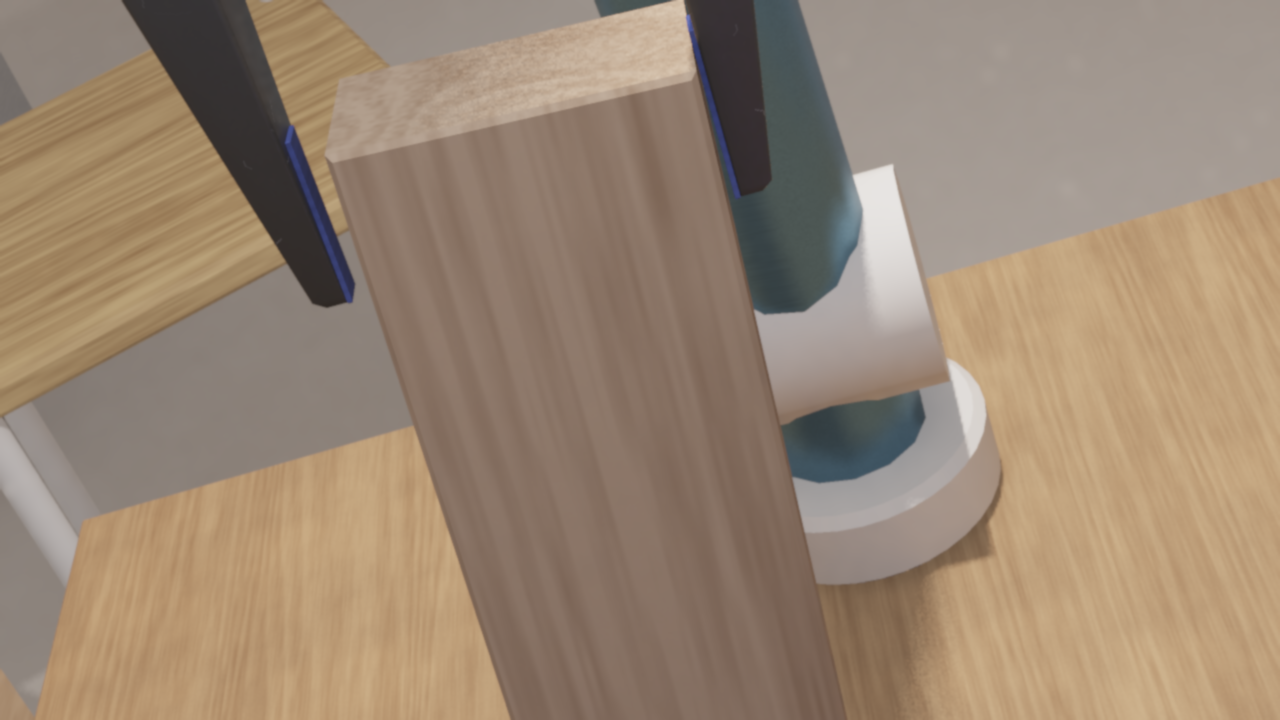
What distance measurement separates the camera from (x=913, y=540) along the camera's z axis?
0.788m

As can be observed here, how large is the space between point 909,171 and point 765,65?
62.08 inches

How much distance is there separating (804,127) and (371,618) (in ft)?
0.979

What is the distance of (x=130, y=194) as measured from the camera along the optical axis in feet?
5.594

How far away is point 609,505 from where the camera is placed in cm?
34.7

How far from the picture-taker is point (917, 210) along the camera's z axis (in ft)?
7.129

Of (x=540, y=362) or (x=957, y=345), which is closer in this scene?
(x=540, y=362)

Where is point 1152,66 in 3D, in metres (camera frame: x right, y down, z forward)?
(0.535, -0.306, 2.245)

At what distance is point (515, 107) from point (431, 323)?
0.037 m

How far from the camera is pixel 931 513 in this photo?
2.575ft

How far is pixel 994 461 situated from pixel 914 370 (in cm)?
7.5

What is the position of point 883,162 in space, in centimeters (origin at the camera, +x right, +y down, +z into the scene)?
(25.6, -20.8, 226.1)

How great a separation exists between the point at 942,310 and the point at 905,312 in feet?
0.585

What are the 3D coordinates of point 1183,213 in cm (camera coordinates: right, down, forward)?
(23.2, -6.2, 91.7)

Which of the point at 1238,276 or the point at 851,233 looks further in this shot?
the point at 1238,276

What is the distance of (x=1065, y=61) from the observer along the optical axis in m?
2.304

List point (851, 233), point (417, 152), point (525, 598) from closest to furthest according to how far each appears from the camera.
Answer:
point (417, 152) < point (525, 598) < point (851, 233)

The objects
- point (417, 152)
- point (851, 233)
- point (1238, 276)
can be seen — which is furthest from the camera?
point (1238, 276)

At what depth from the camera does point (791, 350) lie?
0.750 m

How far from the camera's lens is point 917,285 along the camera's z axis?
739 mm

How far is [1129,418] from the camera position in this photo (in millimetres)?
827

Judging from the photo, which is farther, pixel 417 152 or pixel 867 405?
pixel 867 405
